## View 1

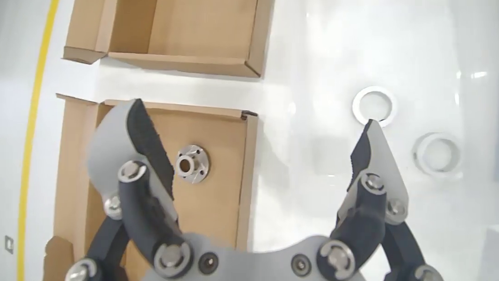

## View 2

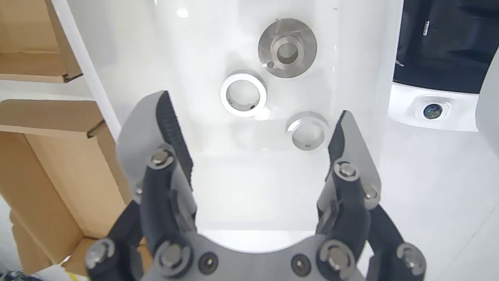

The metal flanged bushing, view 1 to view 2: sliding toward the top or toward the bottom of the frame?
toward the top
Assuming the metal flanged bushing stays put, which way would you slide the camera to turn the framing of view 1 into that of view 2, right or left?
left
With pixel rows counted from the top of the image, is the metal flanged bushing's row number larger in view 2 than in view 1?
no
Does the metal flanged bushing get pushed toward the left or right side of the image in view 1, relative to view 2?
left
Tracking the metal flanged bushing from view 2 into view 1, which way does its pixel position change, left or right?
left
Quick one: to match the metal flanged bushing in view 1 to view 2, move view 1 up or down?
up
